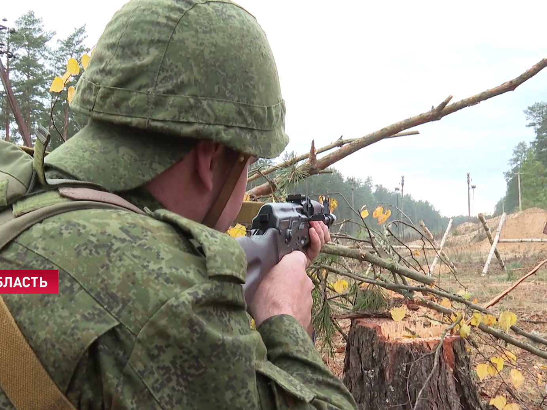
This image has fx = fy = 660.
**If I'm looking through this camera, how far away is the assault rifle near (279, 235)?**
140.1 cm

